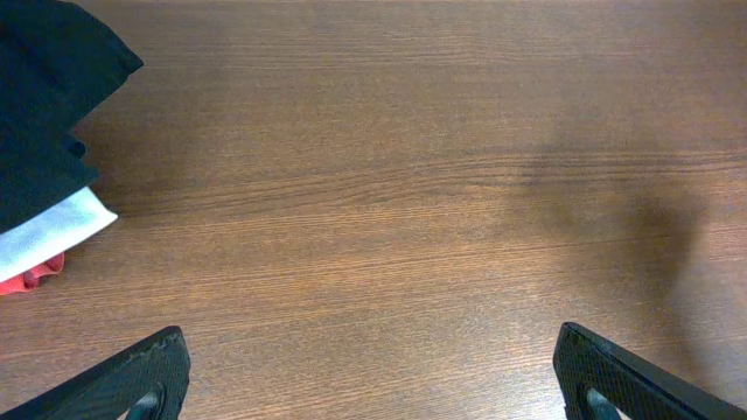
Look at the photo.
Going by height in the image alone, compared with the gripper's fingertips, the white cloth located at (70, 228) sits higher.
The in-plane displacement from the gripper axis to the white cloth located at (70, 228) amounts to 249 mm to the left and 76 mm down.
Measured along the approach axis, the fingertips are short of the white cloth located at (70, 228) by 198 mm.
